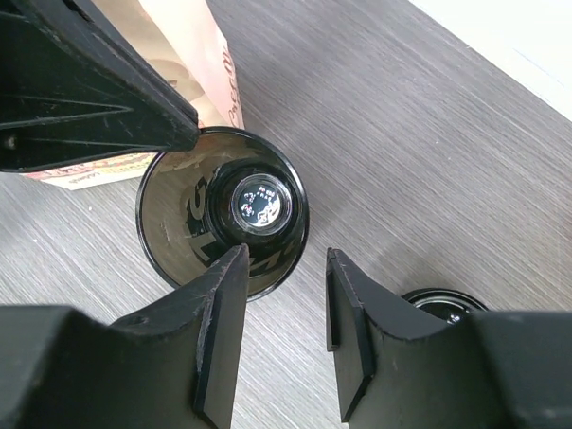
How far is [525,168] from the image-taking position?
373 millimetres

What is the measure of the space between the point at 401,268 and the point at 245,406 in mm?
210

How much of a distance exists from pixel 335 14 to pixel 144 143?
340 mm

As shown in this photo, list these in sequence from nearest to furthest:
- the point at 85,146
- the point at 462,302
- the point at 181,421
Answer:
the point at 181,421, the point at 85,146, the point at 462,302

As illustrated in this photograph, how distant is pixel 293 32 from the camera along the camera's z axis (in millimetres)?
419

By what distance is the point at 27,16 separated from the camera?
0.102m

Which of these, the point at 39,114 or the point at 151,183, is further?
the point at 151,183

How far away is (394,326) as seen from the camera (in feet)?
0.231

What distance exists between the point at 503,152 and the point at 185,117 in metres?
0.345

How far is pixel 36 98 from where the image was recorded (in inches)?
5.20

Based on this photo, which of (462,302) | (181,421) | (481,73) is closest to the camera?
(181,421)

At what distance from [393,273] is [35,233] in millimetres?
399

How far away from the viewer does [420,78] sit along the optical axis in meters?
0.396

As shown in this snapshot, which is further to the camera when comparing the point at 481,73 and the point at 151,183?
the point at 481,73

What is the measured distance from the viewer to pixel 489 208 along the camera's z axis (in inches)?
14.65

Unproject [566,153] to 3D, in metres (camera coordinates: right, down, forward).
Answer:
(0.288, -0.062, 0.370)

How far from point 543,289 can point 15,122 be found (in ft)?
1.404

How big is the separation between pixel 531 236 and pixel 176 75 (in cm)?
35.9

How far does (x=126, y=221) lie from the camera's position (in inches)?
16.25

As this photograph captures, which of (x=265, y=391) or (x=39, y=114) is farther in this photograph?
(x=265, y=391)

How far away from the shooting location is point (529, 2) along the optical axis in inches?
15.41

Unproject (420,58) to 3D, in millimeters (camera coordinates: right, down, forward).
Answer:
(148, -171, 399)

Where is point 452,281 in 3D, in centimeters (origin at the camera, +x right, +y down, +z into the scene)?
(16.7, 6.7, 36.7)
